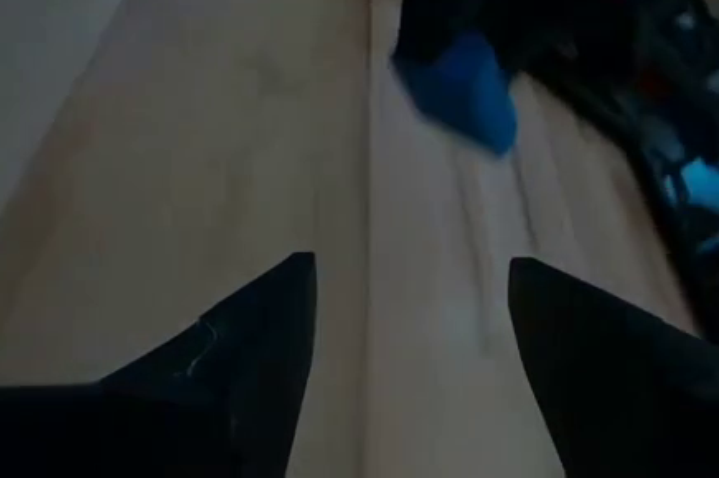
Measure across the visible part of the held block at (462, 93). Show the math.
Physical span ≈ 3.5 cm
Endpoints: (442, 55), (494, 154)
Span in pixels = √((494 − 442)² + (154 − 55)²) = 112 px
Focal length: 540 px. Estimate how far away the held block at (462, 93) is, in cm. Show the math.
Distance from the camera = focal length × physical span / span in pixels = 540 × 3.5 / 112 = 16.9 cm
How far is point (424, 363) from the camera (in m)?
0.24
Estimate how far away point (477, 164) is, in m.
0.37
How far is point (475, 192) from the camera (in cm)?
35.1
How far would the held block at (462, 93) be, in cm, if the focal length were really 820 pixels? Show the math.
Distance from the camera = focal length × physical span / span in pixels = 820 × 3.5 / 112 = 25.6 cm
